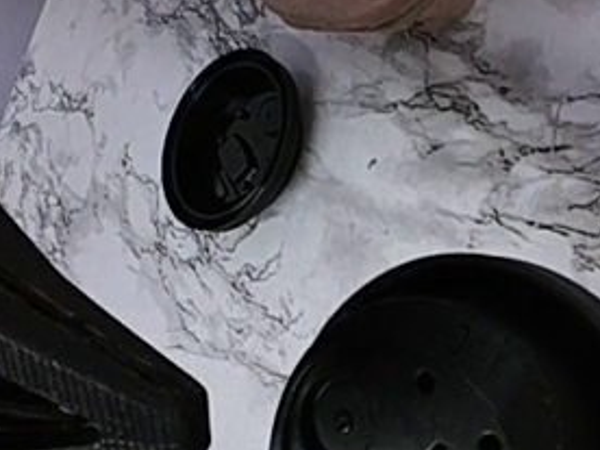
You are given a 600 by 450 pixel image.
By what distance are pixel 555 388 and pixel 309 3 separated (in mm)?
199

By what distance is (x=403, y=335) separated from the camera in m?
0.13

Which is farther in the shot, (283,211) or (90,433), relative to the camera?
(283,211)

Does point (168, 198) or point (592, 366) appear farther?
point (168, 198)

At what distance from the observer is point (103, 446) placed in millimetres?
117

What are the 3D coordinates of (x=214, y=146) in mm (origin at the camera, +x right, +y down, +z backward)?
(-44, -40, -385)

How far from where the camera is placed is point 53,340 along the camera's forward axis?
0.11 metres

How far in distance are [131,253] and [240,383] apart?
12.7 centimetres

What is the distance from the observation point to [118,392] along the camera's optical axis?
11.1 centimetres

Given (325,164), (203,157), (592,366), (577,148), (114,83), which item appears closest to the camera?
(592,366)

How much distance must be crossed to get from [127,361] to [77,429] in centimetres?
1.9

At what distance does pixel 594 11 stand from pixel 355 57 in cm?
11.7

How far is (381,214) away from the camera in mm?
303

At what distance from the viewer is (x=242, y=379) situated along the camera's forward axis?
0.35m

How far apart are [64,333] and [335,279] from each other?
208mm

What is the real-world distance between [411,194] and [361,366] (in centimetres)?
16.2

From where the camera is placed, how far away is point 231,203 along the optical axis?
1.208ft

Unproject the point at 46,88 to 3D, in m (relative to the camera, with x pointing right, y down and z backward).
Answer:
(-0.209, -0.107, -0.586)

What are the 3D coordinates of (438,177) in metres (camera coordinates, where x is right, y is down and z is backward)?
(0.053, -0.018, -0.285)

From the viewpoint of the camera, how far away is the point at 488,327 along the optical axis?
4.77 inches

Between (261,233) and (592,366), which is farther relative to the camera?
(261,233)

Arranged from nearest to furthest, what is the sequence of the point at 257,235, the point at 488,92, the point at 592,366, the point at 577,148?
the point at 592,366, the point at 577,148, the point at 488,92, the point at 257,235

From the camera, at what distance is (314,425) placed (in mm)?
147
